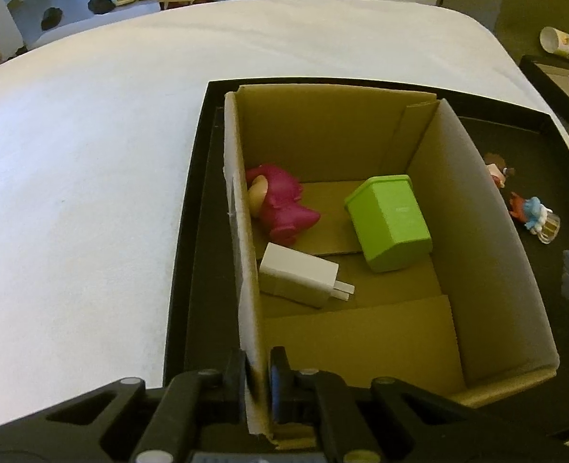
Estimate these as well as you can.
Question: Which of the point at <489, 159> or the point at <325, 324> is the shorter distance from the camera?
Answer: the point at <325, 324>

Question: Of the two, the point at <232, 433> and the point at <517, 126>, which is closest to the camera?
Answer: the point at <232, 433>

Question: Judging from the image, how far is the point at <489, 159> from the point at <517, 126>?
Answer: roughly 0.129 m

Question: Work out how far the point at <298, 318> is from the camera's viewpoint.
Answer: roughly 0.215 m

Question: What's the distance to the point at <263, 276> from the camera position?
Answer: roughly 0.214 m

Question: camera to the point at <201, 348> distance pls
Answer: roughly 0.226 m

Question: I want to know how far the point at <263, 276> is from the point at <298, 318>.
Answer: roughly 0.034 m

